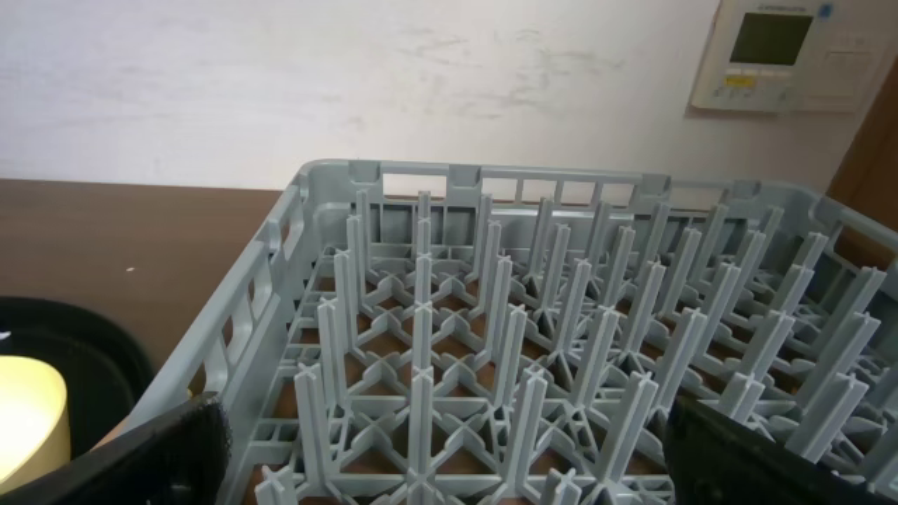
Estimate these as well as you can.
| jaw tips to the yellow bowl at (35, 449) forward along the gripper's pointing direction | 8.0 cm |
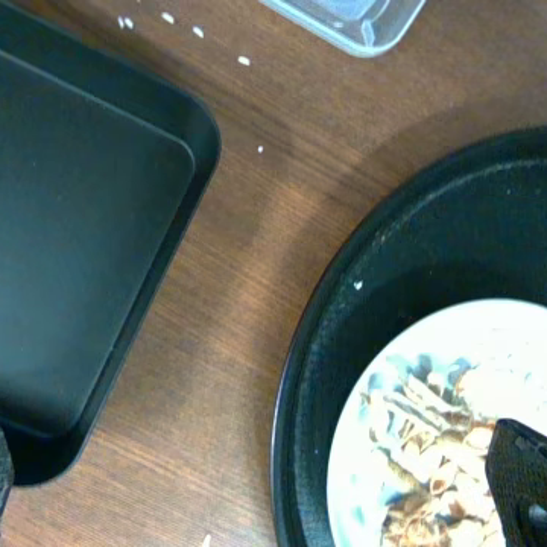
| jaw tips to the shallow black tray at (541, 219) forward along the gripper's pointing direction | 20.5 cm |
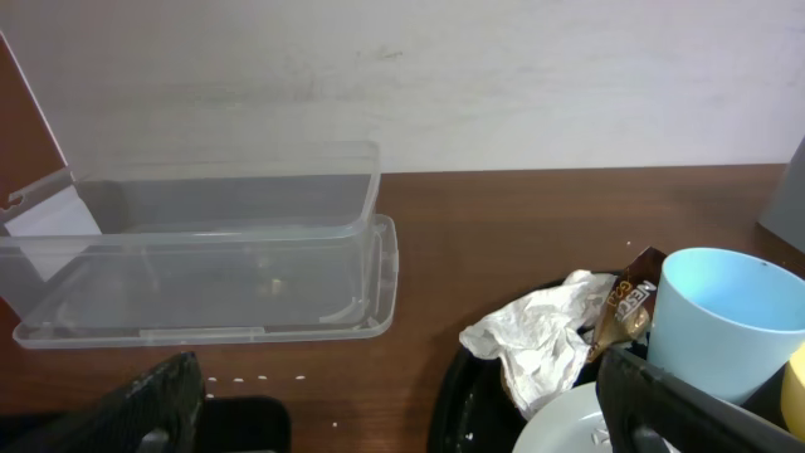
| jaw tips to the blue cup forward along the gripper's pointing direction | 10.0 cm |
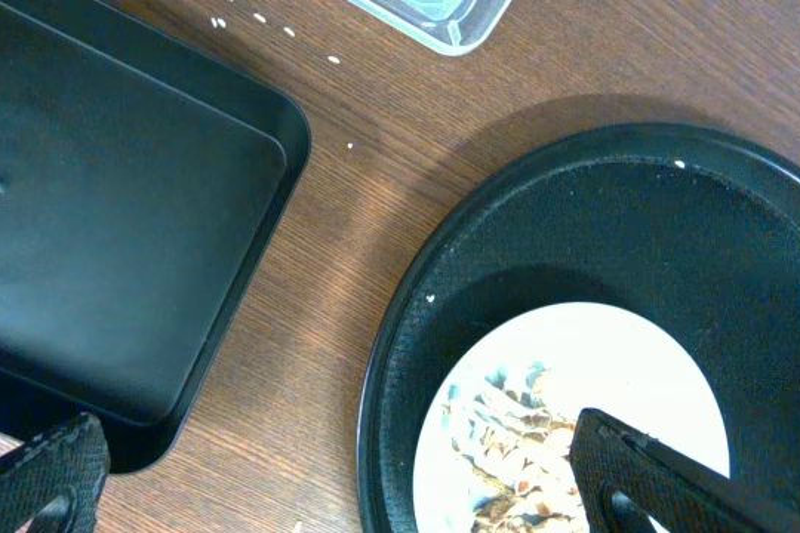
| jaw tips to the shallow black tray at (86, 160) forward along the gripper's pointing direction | 17.4 cm |
